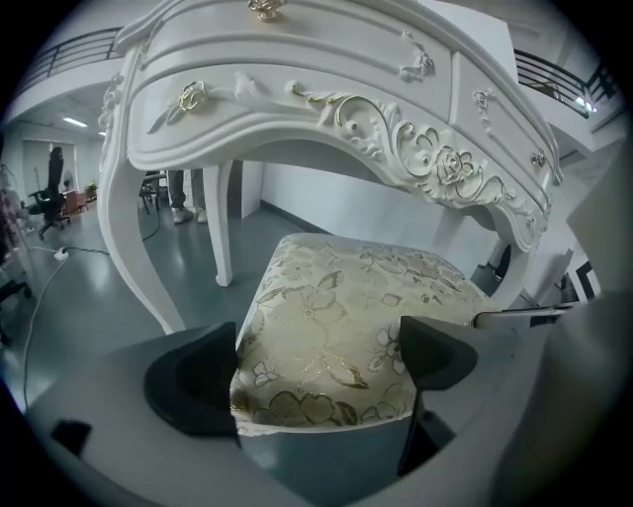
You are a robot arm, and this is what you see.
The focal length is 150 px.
Q1. Can you tell me which is farther away, the surface at (208, 142) or the surface at (448, 218)?
A1. The surface at (448, 218)

Q2. Estimate depth: the surface at (219, 223).
A2. 18.7 in

Q3. From where this photo was taken, how far away is the surface at (241, 189)?
A3. 54.0 in

Q4. what depth is the surface at (265, 208) at
A4. 74.9 in

